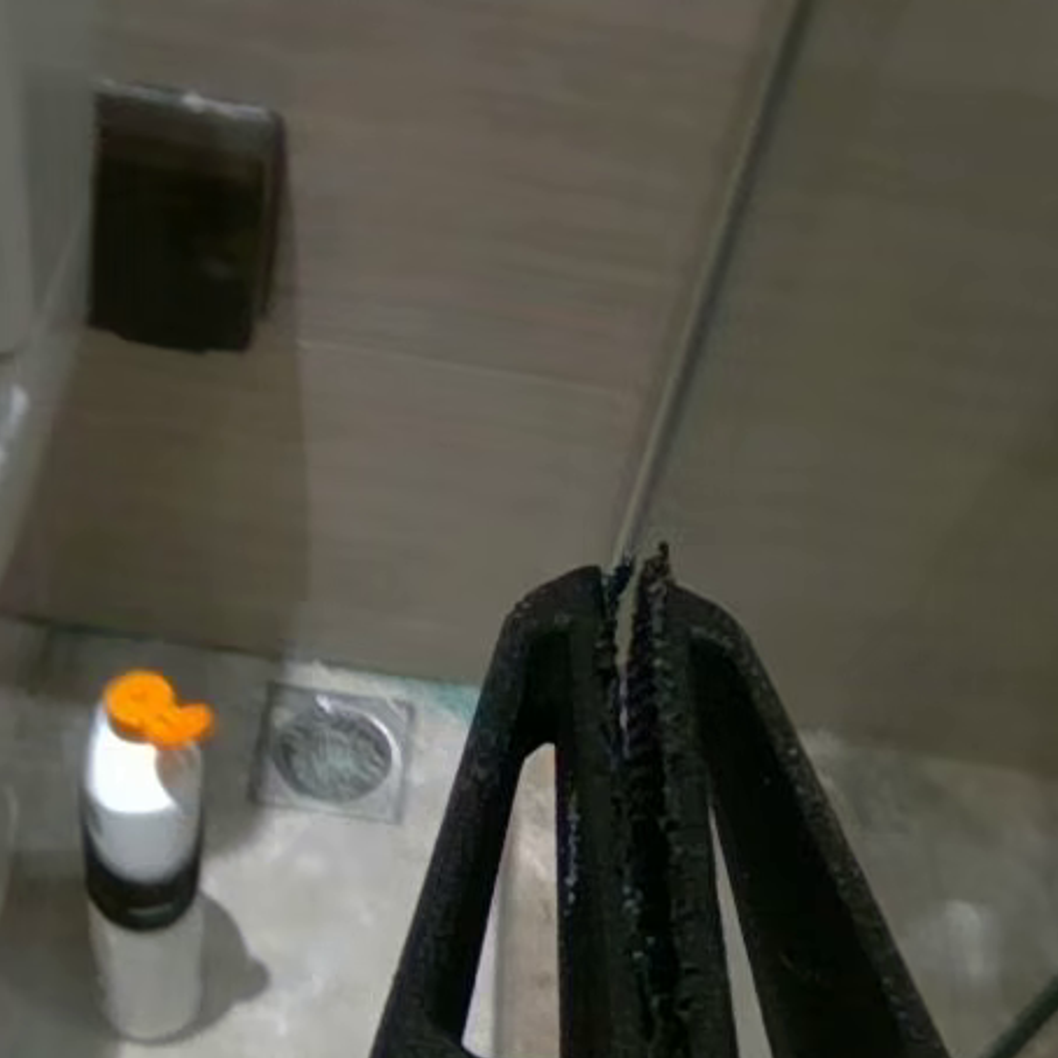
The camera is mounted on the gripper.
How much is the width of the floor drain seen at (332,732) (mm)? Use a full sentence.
The breadth of the floor drain seen at (332,732) is about 93 mm.
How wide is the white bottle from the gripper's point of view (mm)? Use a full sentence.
The breadth of the white bottle is about 54 mm.
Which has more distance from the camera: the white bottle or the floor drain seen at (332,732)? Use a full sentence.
Seen from the camera, of the floor drain seen at (332,732) and the white bottle the further one is the floor drain.
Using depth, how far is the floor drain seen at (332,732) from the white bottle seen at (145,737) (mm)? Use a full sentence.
From the floor drain seen at (332,732) to the white bottle seen at (145,737) it is 344 mm.
